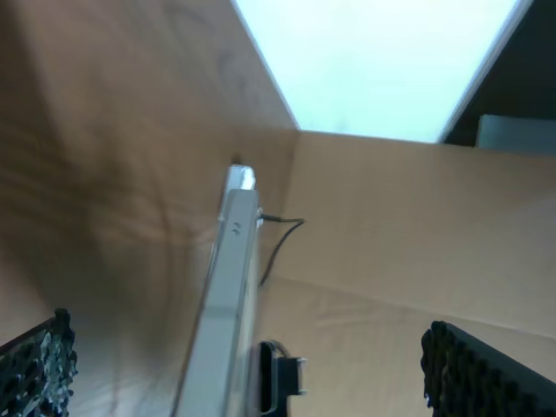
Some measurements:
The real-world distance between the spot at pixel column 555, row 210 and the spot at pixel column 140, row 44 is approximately 92.9 cm.
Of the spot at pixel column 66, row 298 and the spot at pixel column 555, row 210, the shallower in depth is the spot at pixel column 66, row 298.
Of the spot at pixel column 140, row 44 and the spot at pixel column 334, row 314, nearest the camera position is the spot at pixel column 140, row 44.
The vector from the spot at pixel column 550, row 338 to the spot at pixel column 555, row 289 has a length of 10.8 cm.
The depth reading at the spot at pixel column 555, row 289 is 84.9 cm.
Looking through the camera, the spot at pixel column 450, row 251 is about 91.4 cm away.
